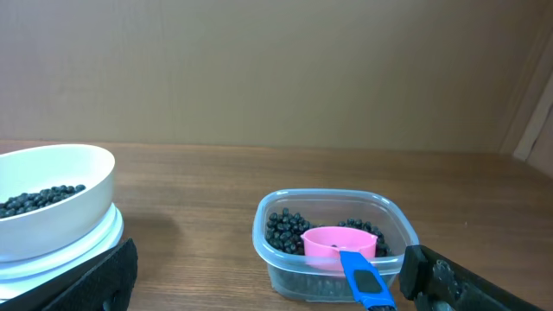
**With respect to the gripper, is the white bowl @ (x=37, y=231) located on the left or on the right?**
left

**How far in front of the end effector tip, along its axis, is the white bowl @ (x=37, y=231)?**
~0.128 metres

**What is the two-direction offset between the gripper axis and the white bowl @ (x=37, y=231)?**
0.216 metres left / 0.098 metres down

